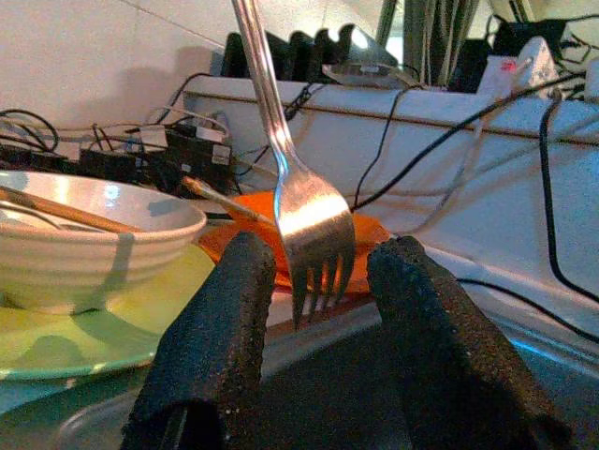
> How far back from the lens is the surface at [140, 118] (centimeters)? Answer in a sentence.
The camera is separated from the surface at [140, 118] by 79.1 cm.
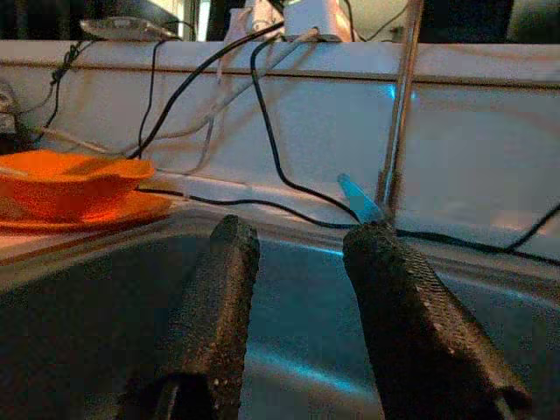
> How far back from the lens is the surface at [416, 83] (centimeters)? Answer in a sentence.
The camera is separated from the surface at [416, 83] by 40.6 cm.
